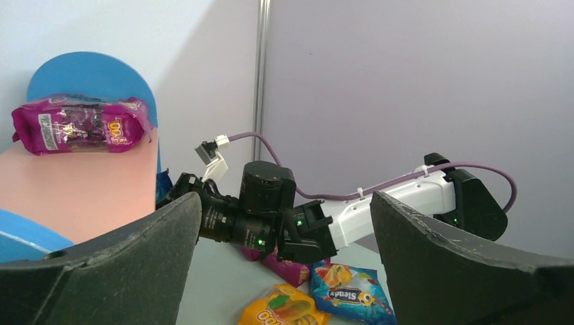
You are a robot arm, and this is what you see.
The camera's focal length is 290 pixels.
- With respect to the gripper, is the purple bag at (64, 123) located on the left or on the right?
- From what I can see, left.
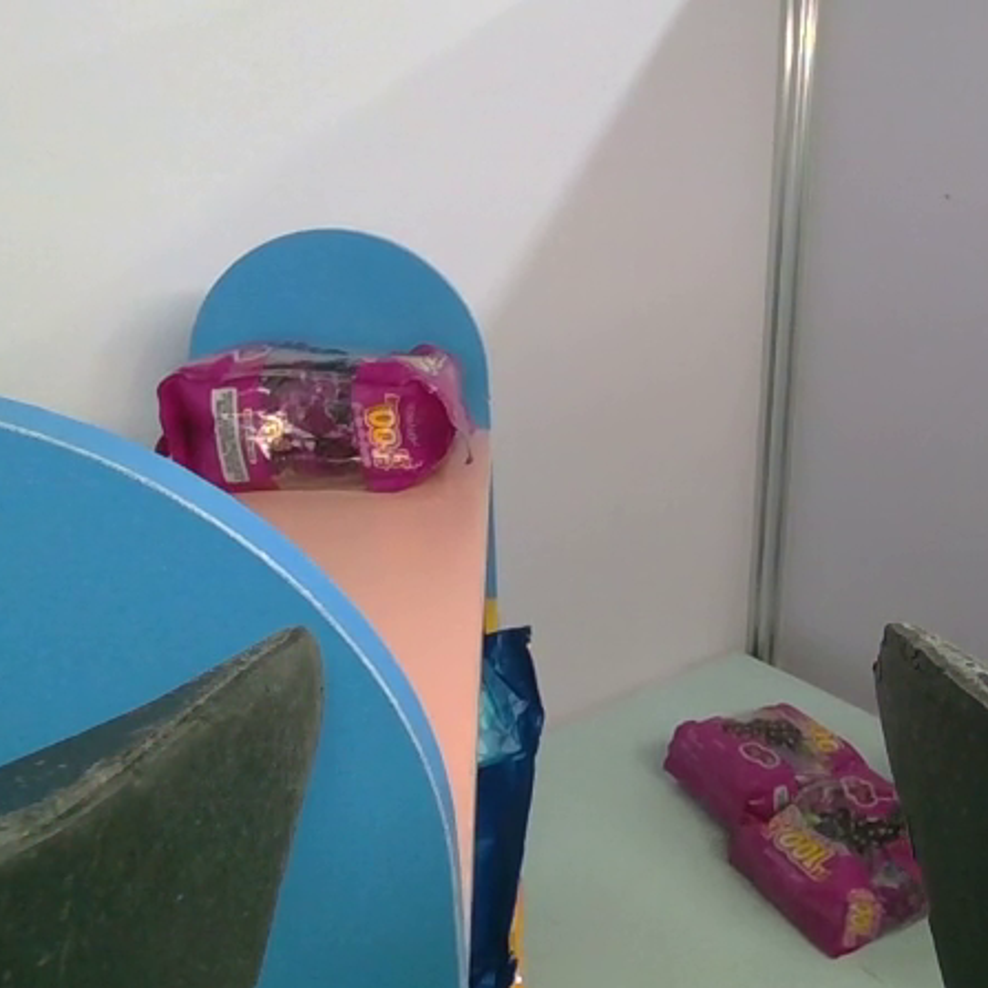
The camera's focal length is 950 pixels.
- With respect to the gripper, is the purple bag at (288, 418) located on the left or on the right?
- From what I can see, left.
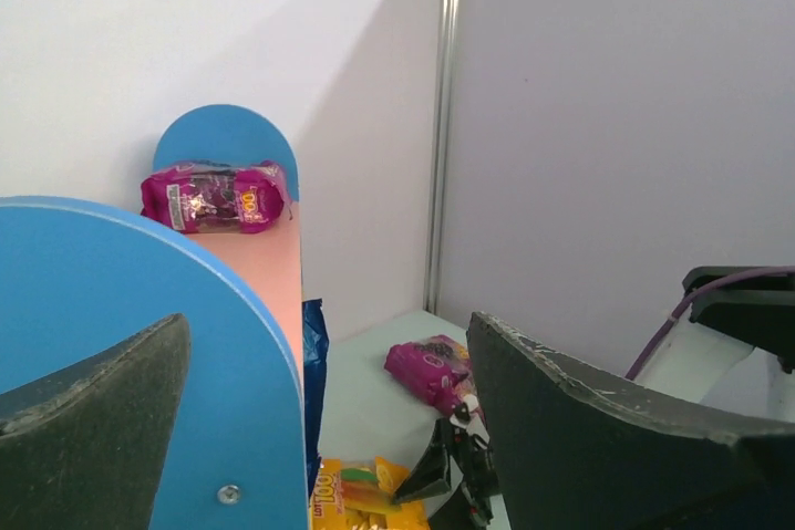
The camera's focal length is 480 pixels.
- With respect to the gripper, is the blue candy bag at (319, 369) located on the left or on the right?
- From what I can see, left.
